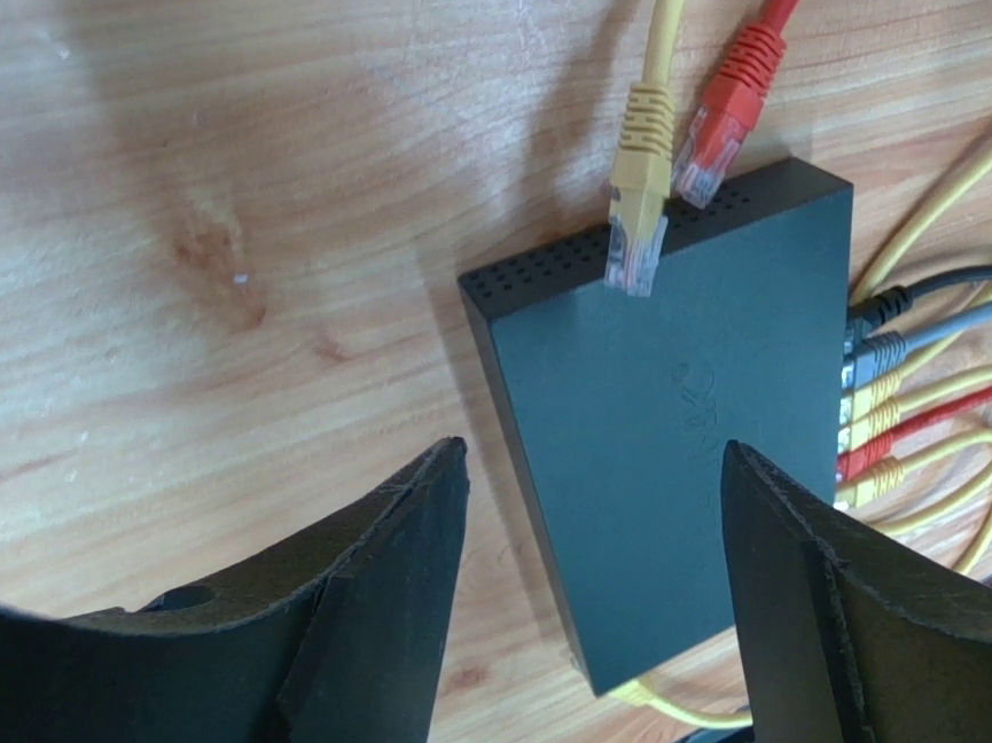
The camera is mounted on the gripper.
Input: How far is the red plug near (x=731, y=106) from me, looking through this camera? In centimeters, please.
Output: 17.7
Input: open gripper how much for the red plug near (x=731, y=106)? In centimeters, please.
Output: 1.4
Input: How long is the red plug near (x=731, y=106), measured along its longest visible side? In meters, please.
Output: 0.043
